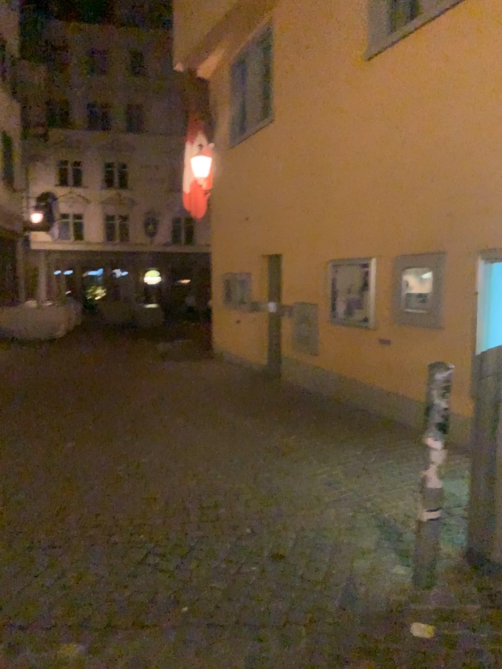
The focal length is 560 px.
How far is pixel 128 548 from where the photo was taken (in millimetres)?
3266

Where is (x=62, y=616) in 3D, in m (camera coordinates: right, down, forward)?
(-0.87, 1.35, 2.61)

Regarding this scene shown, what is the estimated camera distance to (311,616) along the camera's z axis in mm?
2590

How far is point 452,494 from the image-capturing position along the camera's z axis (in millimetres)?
3621

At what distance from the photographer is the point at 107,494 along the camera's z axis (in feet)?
13.4

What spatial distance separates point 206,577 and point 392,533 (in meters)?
1.21

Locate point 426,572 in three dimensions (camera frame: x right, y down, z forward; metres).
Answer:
(0.94, 1.31, 2.98)

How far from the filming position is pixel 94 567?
10.1ft

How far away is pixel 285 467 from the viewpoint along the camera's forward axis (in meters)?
4.70

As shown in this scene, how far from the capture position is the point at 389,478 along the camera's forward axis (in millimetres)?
4402

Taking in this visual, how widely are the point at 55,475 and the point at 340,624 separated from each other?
2.75 metres

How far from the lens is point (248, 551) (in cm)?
321

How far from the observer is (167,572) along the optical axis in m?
3.00

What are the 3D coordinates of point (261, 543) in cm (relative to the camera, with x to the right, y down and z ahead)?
(7, 128, 331)
